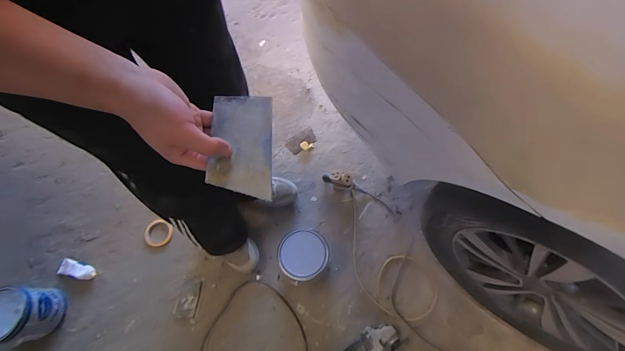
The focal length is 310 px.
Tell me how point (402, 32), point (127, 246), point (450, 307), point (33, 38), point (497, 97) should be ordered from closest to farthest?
point (33, 38) < point (497, 97) < point (402, 32) < point (450, 307) < point (127, 246)

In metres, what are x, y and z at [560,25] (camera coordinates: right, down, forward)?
(0.291, -0.176, 0.359)

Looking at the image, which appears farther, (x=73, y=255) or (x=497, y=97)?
(x=73, y=255)

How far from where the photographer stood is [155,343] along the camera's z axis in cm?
97.4

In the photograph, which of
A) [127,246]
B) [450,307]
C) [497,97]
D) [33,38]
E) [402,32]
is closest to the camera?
[33,38]

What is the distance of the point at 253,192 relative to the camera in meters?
0.343

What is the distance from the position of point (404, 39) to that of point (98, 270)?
1.172 metres

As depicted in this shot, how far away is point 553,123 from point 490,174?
120 millimetres

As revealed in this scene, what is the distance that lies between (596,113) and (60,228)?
4.788 ft

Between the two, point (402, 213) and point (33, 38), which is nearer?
point (33, 38)

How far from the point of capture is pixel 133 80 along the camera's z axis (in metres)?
0.311

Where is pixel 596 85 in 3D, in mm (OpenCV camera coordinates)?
(324, -103, 349)

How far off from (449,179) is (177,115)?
0.488m

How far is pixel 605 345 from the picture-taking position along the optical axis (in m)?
0.682

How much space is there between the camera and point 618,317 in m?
0.590

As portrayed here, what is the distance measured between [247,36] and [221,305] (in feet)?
4.110

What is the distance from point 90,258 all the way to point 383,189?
1.078 m

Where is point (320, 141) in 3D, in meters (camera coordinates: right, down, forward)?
(0.031, -0.140, 1.264)

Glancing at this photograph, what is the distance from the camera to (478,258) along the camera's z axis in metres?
0.814

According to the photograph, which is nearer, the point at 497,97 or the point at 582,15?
the point at 582,15

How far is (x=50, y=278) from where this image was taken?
1024 millimetres

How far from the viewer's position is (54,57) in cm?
30.5

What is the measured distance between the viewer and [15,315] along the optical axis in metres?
0.850
